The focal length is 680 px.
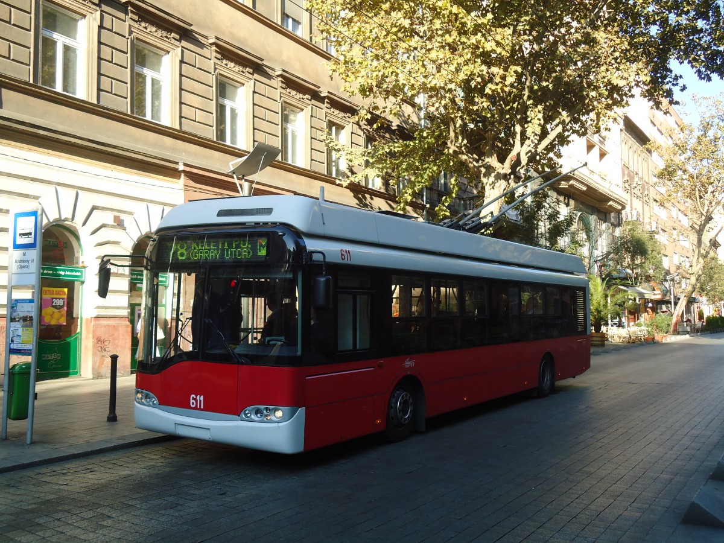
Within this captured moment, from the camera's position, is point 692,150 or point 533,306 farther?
point 692,150

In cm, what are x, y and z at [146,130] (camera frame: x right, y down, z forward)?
(-506, -330, 1598)

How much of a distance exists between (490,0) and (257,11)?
21.9ft

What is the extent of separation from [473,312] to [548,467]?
3.64 metres

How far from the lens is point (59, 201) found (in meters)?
14.0

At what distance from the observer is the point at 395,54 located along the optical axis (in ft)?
63.6

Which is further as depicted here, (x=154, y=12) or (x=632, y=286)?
(x=632, y=286)

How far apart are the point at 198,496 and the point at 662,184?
49.5 meters

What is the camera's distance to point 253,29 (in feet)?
64.5

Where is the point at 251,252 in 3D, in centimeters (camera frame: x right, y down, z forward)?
(-117, -20, 723)

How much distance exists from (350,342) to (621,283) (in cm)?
3862

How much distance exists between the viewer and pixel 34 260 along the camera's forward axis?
837 centimetres

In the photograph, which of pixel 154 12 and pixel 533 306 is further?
pixel 154 12

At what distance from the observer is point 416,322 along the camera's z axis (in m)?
9.27

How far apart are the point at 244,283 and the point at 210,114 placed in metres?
11.9

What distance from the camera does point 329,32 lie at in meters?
20.8

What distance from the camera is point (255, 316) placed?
7.12 meters

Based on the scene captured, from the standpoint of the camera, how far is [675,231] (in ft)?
228

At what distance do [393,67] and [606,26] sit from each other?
6060mm

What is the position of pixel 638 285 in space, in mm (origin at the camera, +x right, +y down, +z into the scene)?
(17974, 923, 44375)

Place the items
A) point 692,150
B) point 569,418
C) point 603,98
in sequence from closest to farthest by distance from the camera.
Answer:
point 569,418
point 603,98
point 692,150

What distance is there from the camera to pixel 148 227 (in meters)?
16.1

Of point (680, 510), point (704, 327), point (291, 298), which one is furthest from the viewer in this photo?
point (704, 327)
